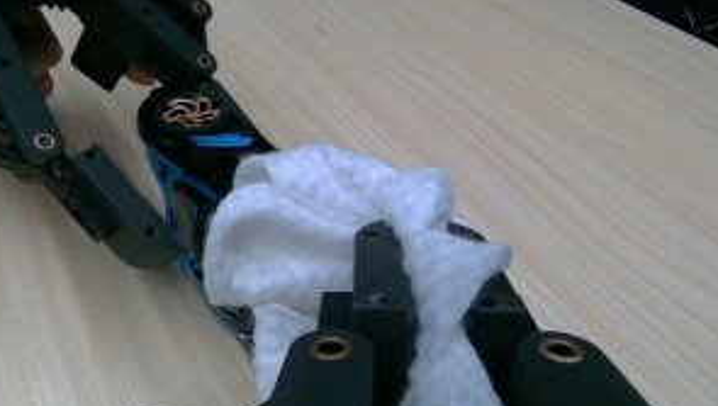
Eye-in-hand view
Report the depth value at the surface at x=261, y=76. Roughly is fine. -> 0.30 metres.
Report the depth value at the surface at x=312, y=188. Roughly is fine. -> 0.10 metres.
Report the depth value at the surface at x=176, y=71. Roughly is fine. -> 0.18 metres.
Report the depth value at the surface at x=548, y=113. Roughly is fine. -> 0.30 metres.
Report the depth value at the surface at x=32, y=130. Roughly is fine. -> 0.14 metres.
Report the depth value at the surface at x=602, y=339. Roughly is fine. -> 0.19 metres.
